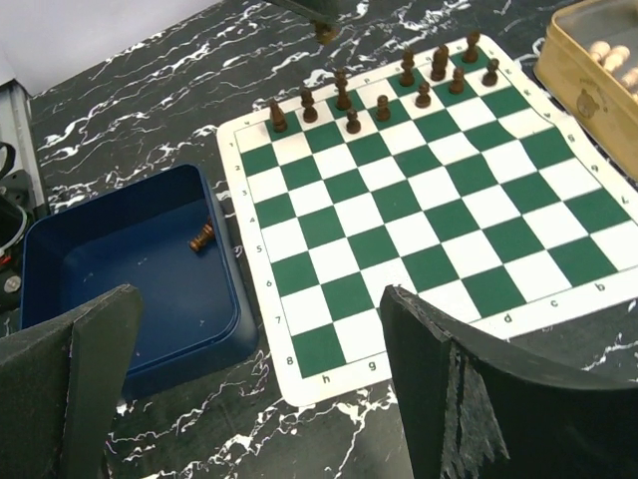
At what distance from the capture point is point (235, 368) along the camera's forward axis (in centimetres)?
35.4

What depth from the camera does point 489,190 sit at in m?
0.407

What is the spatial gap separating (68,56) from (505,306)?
69.7 centimetres

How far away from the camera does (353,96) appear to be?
1.631ft

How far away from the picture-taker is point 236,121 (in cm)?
50.6

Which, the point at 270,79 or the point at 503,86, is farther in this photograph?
the point at 270,79

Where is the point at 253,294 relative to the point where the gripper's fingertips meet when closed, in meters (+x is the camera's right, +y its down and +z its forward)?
(-0.038, 0.031, 0.240)

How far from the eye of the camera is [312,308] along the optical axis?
37.1 centimetres

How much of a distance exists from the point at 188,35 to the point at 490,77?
0.421 meters

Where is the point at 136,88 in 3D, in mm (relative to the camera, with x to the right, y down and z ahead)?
(-253, -208, 576)

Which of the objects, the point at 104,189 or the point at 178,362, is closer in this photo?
the point at 178,362

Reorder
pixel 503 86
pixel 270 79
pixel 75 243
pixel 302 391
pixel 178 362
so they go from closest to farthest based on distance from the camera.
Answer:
pixel 178 362 < pixel 302 391 < pixel 75 243 < pixel 503 86 < pixel 270 79

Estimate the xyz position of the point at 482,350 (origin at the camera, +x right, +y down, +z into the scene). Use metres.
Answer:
(0.032, 0.022, 0.089)

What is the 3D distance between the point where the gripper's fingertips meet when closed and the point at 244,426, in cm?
22.4

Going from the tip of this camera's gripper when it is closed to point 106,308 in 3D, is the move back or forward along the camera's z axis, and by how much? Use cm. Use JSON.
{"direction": "back", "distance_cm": 3.2}

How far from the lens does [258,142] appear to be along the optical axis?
1.585 ft

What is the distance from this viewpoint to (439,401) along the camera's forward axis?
0.099 m

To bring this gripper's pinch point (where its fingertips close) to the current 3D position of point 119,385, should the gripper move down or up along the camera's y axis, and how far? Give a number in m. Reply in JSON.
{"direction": "down", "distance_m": 0.025}

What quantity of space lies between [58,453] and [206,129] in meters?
0.464

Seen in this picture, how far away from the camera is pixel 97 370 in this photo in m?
0.109

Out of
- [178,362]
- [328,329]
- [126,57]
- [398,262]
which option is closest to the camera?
[178,362]

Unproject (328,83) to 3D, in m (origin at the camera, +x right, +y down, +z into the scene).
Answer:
(0.010, -0.185, 0.517)

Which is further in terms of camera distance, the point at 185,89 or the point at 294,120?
the point at 185,89

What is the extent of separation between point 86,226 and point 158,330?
0.464 feet

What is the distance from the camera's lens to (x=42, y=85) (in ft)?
2.131

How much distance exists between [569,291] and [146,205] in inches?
15.19

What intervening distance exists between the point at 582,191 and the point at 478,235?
0.099m
